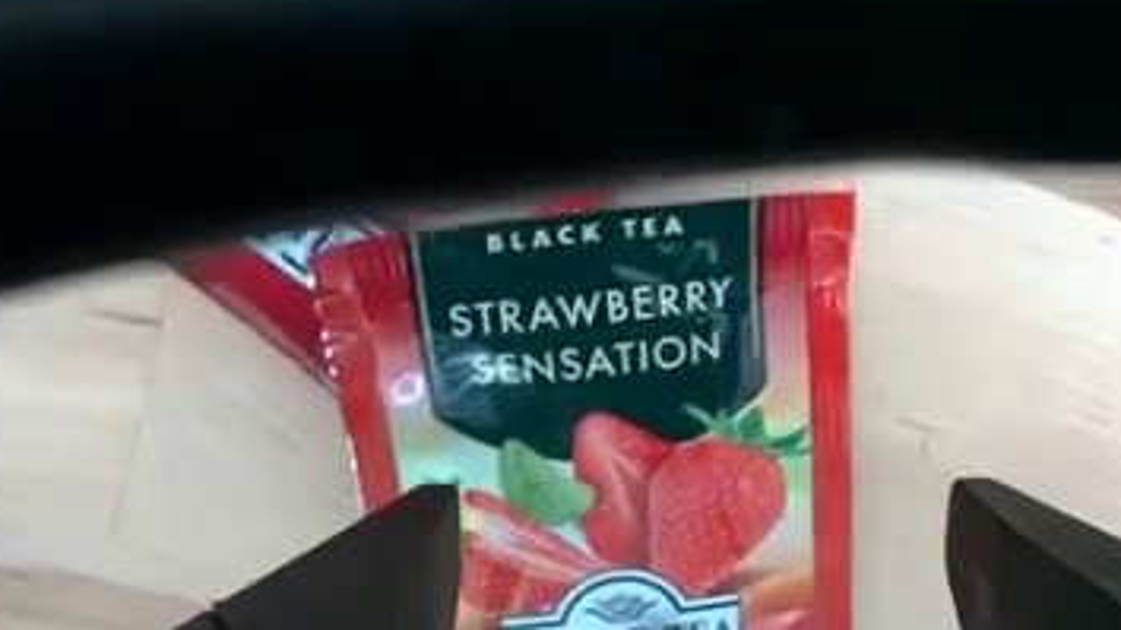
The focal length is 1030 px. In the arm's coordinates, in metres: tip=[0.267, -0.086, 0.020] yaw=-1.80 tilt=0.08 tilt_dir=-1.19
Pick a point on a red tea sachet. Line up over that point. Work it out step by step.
Red tea sachet: pixel (628, 422)
Spot straight below the gripper: (678, 427)
Gap right in the picture ≈ -0.007 m
Gap up in the picture ≈ 0.001 m
Picture right, in the arm's axes = (cos(yaw), sin(yaw)) = (cos(-1.80), sin(-1.80)) = (-0.227, -0.974)
Picture up, in the arm's axes = (-sin(yaw), cos(yaw)) = (0.974, -0.227)
Move = gap right × picture right + gap up × picture up = -0.007 × (-0.227, -0.974) + 0.001 × (0.974, -0.227) = (0.003, 0.007) m
Target = tip + move = (0.267, -0.086) + (0.003, 0.007) = (0.270, -0.079) m
Distance to move = √(0.003² + 0.007²) = 0.008 m
Already lined up (within 0.02 m)? 0.008 < 0.02, so yes
